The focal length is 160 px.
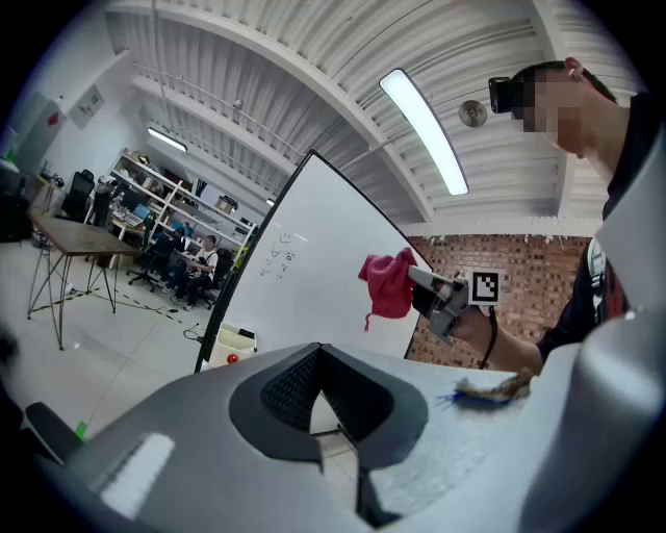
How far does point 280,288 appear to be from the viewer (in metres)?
0.545

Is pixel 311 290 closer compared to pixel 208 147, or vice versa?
pixel 311 290

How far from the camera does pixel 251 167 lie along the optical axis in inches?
102.95

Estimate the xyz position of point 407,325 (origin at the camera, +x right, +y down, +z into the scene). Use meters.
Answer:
(0.519, 0.440, 1.035)

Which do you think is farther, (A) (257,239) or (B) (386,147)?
(B) (386,147)

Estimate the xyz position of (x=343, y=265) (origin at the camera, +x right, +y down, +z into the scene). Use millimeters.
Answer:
(40, 9, 687)

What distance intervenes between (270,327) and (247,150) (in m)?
3.033

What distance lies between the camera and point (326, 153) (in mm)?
1894

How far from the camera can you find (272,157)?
205.6 centimetres

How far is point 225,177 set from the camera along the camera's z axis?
2878 millimetres

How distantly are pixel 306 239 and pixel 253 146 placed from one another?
237.5 cm

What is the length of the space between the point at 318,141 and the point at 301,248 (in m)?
1.913

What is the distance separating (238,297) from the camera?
0.479 meters

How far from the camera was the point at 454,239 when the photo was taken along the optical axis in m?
1.680

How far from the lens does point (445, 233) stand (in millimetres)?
1793

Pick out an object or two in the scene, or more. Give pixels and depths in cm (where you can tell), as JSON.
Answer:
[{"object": "whiteboard", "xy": [311, 260], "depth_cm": 60.1}, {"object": "cloth", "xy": [389, 283]}]

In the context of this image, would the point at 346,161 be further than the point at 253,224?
No

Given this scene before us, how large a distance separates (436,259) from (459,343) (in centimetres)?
98.8
